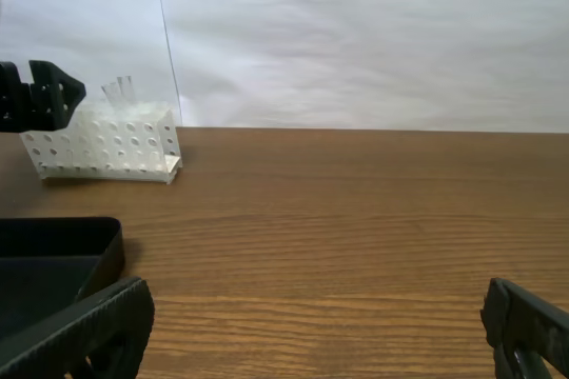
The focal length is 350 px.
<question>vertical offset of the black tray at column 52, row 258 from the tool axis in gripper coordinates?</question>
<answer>Move 14.3 centimeters down.</answer>
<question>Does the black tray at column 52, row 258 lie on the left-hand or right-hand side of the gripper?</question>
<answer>Easy: left.</answer>
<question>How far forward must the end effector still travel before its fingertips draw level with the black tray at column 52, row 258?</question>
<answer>Around 18.8 centimeters forward.</answer>
